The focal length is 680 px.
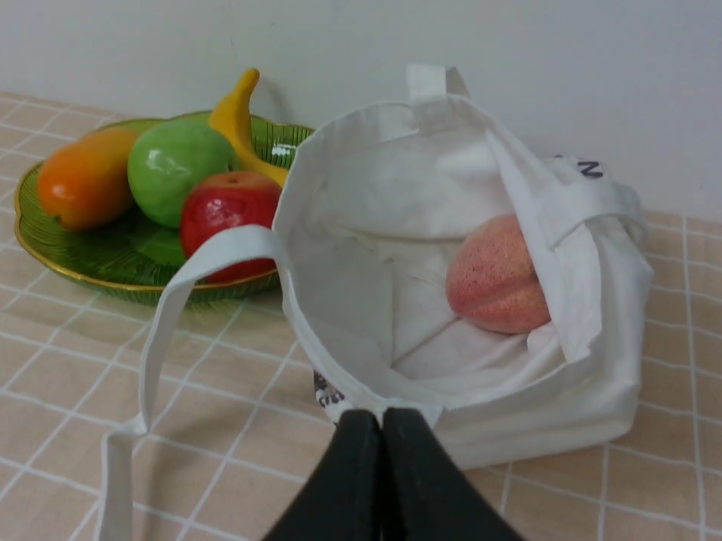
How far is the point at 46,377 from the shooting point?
0.402 metres

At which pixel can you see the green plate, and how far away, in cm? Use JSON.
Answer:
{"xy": [97, 260], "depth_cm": 49.2}

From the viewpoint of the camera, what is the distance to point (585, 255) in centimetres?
35.4

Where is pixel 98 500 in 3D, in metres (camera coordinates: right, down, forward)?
(-0.131, 0.115, 0.338)

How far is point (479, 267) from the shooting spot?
0.407 metres

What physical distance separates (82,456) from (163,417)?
1.80 inches

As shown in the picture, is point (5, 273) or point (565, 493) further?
point (5, 273)

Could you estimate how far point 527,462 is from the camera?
37.0 cm

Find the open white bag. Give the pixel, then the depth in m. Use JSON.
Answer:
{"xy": [541, 420], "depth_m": 0.322}

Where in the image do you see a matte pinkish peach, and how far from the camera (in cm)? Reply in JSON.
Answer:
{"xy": [498, 275], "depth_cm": 40.2}

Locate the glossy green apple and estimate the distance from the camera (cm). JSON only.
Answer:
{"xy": [179, 168], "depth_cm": 48.1}

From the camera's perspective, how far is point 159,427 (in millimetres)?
379

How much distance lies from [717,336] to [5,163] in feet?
1.904

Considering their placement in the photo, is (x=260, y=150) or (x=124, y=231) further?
(x=260, y=150)

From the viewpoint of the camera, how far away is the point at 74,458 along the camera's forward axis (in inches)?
14.08

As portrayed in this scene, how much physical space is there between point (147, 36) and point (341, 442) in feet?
2.002

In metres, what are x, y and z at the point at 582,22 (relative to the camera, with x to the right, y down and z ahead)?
(0.163, -0.182, 0.507)

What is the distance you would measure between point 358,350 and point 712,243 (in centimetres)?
33.2

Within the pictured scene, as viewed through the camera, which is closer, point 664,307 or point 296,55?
point 664,307

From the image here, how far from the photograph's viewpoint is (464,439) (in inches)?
12.99

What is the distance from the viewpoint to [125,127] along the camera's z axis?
0.565m
